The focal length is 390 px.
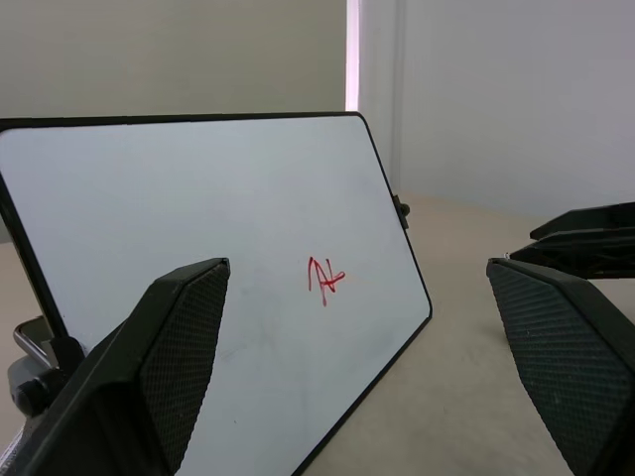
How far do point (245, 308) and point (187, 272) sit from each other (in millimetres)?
127

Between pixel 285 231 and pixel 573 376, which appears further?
pixel 285 231

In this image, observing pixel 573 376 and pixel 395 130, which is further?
pixel 395 130

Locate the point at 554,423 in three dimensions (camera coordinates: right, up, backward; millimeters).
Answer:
(46, -36, -75)

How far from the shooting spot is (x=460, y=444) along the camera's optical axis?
230 mm

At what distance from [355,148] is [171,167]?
0.181 meters

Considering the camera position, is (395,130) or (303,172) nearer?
(303,172)

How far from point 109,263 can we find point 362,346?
0.585 feet

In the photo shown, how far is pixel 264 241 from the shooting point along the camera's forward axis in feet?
0.759

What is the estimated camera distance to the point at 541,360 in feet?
0.259

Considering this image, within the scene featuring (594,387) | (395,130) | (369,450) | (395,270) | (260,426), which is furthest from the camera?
(395,130)

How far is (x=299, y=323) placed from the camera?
237 mm

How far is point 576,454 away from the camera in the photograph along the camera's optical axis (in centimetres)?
6.8

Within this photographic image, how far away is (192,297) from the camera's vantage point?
7.7 cm

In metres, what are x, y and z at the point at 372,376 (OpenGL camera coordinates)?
(0.039, -0.098, -0.279)

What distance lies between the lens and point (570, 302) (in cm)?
7.1

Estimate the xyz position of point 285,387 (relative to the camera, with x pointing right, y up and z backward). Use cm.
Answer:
(-1.8, -8.2, -21.7)

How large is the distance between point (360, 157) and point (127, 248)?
0.220 meters

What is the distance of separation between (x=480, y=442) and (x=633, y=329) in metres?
0.202

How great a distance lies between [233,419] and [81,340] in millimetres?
80

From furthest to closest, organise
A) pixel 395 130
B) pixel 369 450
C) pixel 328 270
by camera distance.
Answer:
1. pixel 395 130
2. pixel 328 270
3. pixel 369 450

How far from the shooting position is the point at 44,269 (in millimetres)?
144

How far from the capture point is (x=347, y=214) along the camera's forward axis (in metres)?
0.303
